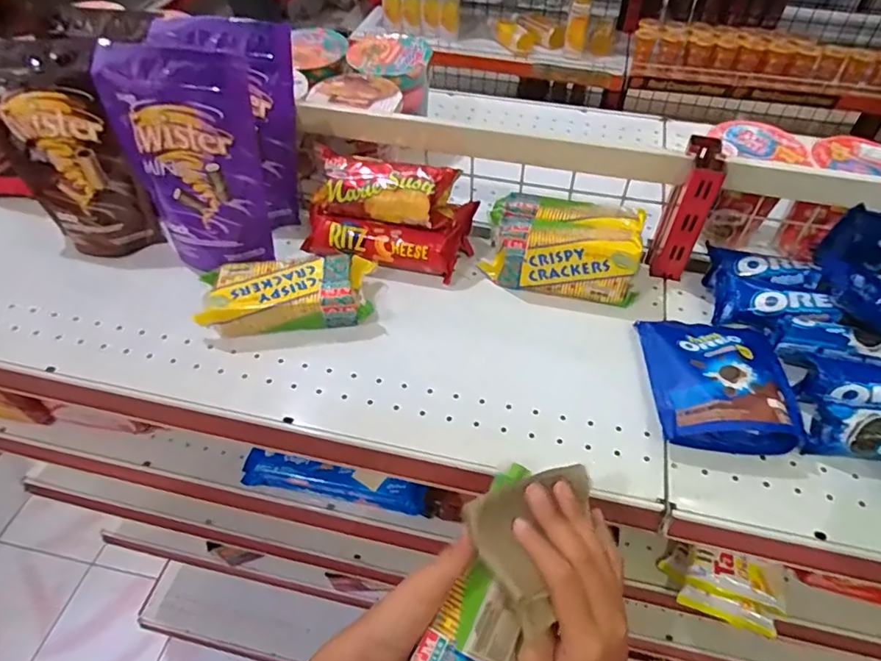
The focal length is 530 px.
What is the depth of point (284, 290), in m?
0.517
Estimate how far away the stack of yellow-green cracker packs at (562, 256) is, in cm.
57.1
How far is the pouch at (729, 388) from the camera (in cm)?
48.8
